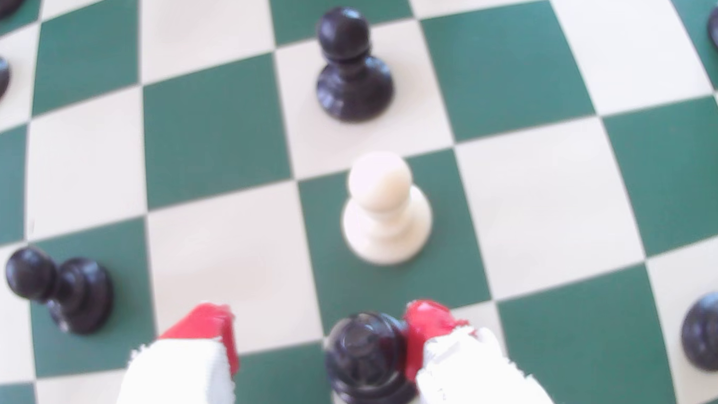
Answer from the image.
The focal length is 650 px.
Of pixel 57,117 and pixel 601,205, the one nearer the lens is pixel 601,205.
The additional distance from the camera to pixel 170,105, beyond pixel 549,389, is 3.3 centimeters.
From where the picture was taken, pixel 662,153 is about 14.2 centimeters away.
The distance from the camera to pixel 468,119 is 15.0 centimeters.
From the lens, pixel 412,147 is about 14.9 centimeters away.
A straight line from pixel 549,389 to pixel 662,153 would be 6.4 centimeters long.
